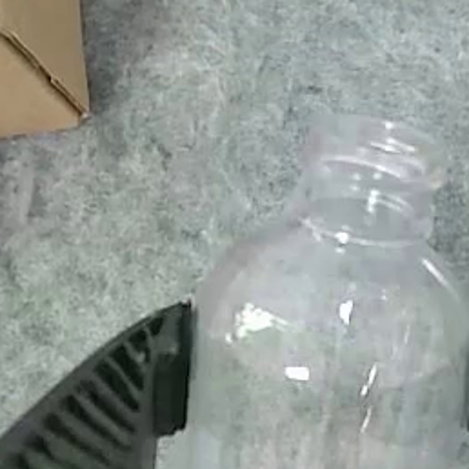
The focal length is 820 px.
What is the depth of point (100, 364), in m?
0.12
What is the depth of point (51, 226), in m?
0.23
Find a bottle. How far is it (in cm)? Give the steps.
Position in the image: (311, 460)
Endpoints: (193, 365), (461, 414)
Size in pixels = sqrt((461 - 193)^2 + (414 - 365)^2) = 272 px
Physical size ≈ 4.4 cm
Distance from the camera = focal length * physical size / size in pixels = 820 * 4.4 / 272 = 13.3 cm
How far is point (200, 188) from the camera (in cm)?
23.2
